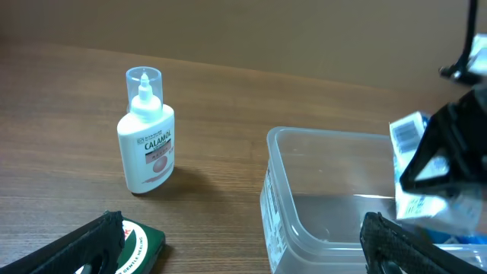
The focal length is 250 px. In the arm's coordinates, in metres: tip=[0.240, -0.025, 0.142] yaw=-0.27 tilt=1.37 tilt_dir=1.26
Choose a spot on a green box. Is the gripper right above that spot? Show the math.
Green box: at (141, 243)
Going straight down, the gripper lands: below the picture
Error right in the picture ≈ -0.067 m
Error up in the picture ≈ 0.055 m
Picture right, in the arm's axes = (cos(yaw), sin(yaw)) = (cos(-0.27), sin(-0.27)) = (0.964, -0.267)
Picture up, in the arm's axes = (-sin(yaw), cos(yaw)) = (0.267, 0.964)
Move = error right * picture right + error up * picture up = -0.067 * (0.964, -0.267) + 0.055 * (0.267, 0.964) = (-0.050, 0.071) m
Goal = tip + move = (0.240, -0.025) + (-0.050, 0.071) = (0.190, 0.046) m
Length of the move = sqrt((-0.050)^2 + 0.071^2) = 0.087 m
Lined up (within 0.02 m)? 0.087 >= 0.02, so no
